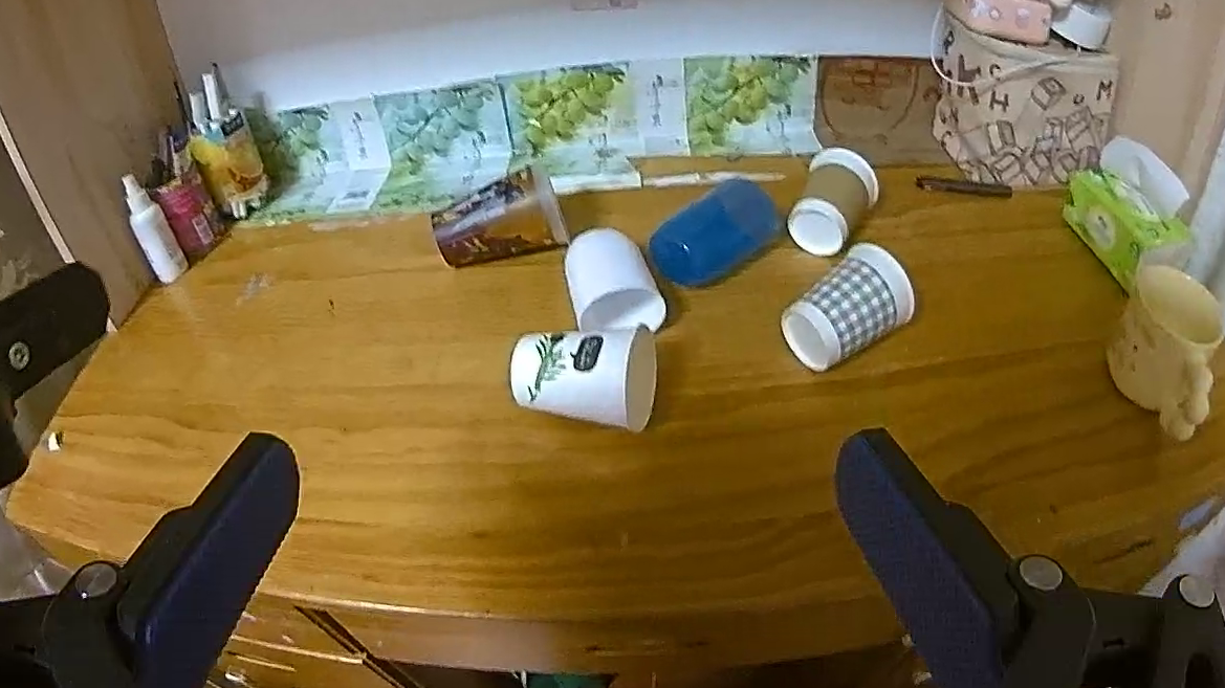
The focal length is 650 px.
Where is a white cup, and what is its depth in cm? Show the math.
Position in the image: (597, 377)
Edges: (582, 332), (582, 419)
Span in the image = 419 - 332 = 87 px
Physical span ≈ 5.6 cm
Depth = focal length · physical span / span in the image = 650 · 5.6 / 87 = 41.8 cm
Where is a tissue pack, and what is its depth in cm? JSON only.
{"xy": [1103, 212], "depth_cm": 46.3}
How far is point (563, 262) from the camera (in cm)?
59.1
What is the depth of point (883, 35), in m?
0.649
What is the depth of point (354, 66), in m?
0.708
